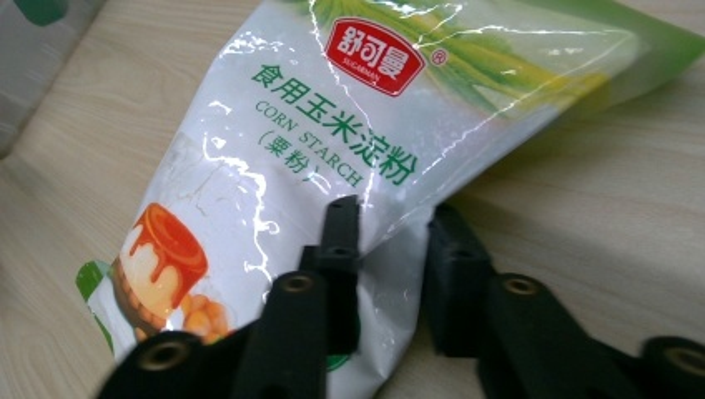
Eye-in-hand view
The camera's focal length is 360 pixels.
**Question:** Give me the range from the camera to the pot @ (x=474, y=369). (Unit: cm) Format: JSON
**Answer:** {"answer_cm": null}

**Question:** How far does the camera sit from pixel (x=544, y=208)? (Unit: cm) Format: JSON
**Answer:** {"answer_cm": 12}

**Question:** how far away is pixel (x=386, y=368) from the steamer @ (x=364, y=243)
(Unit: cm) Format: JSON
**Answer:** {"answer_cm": null}

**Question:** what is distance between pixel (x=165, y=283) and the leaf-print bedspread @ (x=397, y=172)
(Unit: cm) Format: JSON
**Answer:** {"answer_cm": null}

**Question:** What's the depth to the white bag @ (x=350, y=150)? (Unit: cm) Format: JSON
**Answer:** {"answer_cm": 11}

